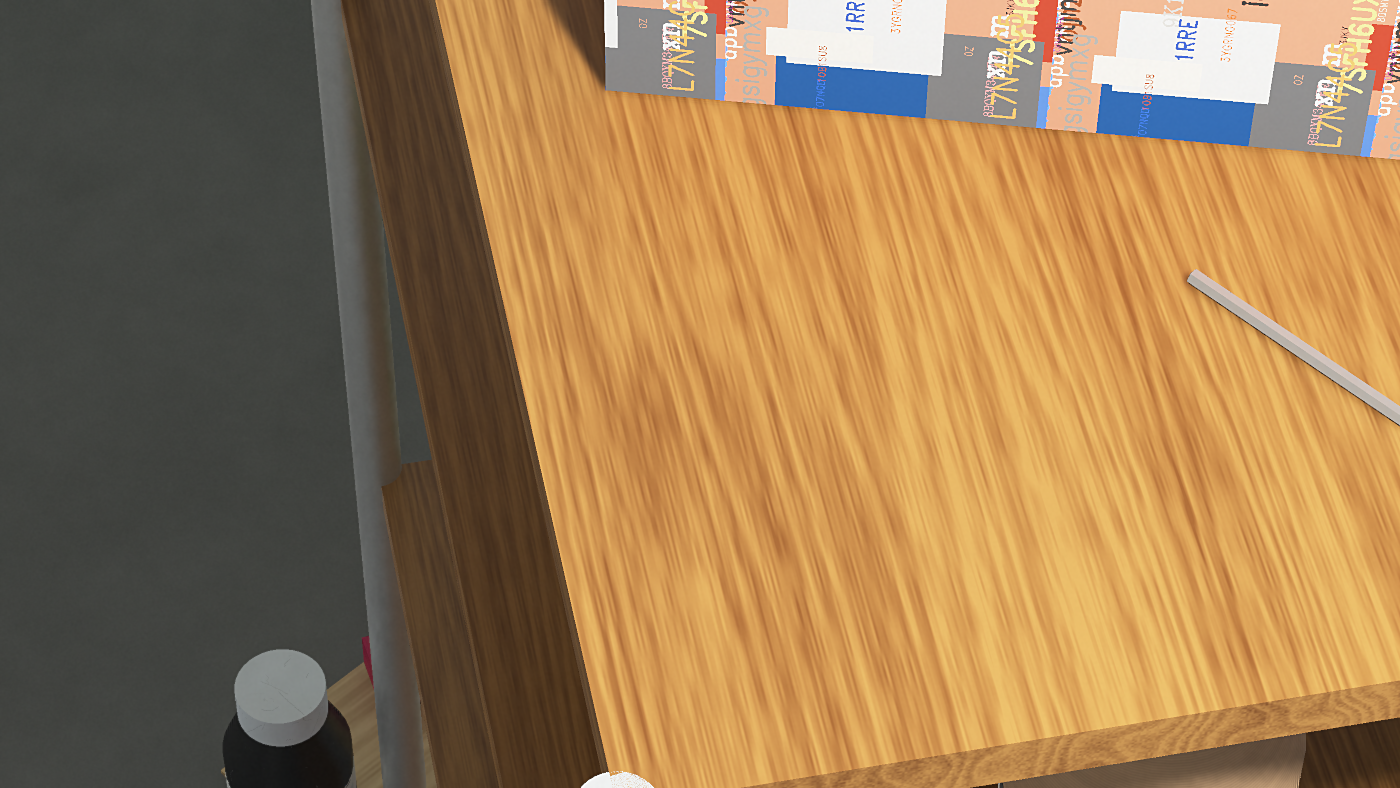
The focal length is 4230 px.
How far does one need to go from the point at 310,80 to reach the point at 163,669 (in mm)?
297

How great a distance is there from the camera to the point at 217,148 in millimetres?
1694

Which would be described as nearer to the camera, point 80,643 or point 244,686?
point 244,686

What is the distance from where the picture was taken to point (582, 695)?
3.232 ft

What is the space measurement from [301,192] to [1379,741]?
0.79 meters

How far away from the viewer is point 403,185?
1.09 m

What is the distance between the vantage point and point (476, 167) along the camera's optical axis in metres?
0.80

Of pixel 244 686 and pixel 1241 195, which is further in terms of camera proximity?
pixel 244 686

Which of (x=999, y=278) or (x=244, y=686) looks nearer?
(x=999, y=278)

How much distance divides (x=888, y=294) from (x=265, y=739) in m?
0.65

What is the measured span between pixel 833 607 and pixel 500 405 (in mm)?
315

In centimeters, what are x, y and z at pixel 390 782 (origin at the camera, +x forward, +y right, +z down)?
(142.1, -10.4, 13.0)

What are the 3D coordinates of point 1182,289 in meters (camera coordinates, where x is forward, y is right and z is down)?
(0.783, 0.089, -0.019)

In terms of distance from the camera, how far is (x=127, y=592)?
5.092 feet

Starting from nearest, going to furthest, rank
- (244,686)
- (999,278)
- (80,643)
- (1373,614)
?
1. (1373,614)
2. (999,278)
3. (244,686)
4. (80,643)

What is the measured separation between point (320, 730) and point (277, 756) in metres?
0.02

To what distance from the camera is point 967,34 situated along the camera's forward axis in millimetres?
791

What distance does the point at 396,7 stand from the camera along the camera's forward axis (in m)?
1.13

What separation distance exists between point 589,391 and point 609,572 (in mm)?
41

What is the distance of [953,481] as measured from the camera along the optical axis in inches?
29.69

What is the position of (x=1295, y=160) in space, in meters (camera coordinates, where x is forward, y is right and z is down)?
(0.804, 0.113, -0.044)

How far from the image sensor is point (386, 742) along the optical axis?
1.40 m

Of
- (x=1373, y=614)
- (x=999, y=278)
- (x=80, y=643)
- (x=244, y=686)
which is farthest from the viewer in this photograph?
(x=80, y=643)
